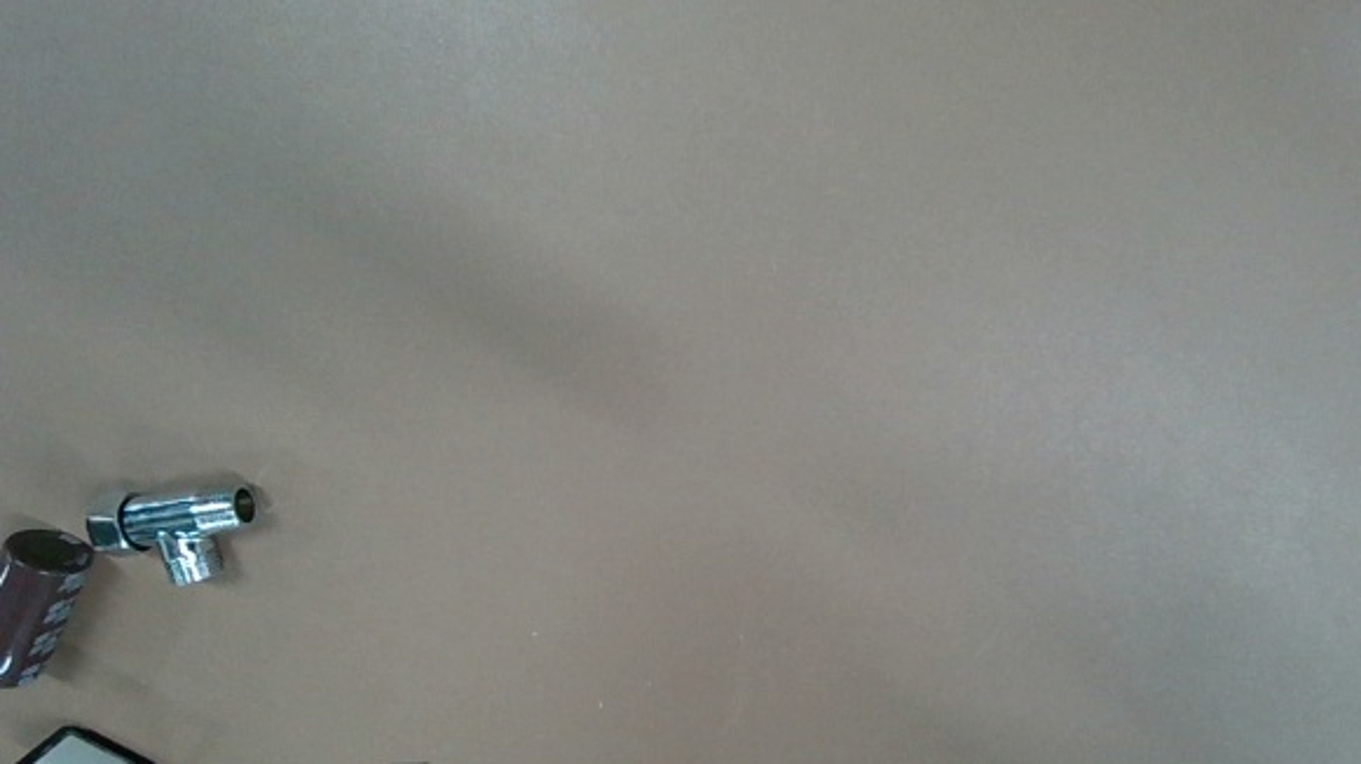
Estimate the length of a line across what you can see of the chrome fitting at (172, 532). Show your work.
Actual span ≈ 3.7 cm
Endpoints: (170, 495), (177, 584)
Span in pixels = √((177 - 170)² + (584 - 495)²) = 89 px
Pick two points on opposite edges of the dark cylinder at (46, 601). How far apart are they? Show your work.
Actual span ≈ 5.6 cm
Endpoints: (46, 530), (46, 659)
Span in pixels = 659 - 530 = 129 px
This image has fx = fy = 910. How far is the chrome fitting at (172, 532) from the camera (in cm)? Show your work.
Depth = focal length × actual span / span in pixels = 910 × 3.7 / 89 = 37.8 cm
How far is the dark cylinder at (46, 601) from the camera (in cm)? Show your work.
Depth = focal length × actual span / span in pixels = 910 × 5.6 / 129 = 39.5 cm
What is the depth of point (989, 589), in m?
0.382
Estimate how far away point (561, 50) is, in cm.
33.2
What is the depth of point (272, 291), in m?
0.353
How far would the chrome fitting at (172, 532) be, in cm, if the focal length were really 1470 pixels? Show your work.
Depth = focal length × actual span / span in pixels = 1470 × 3.7 / 89 = 61.1 cm
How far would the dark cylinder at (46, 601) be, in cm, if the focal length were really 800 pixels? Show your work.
Depth = focal length × actual span / span in pixels = 800 × 5.6 / 129 = 34.7 cm
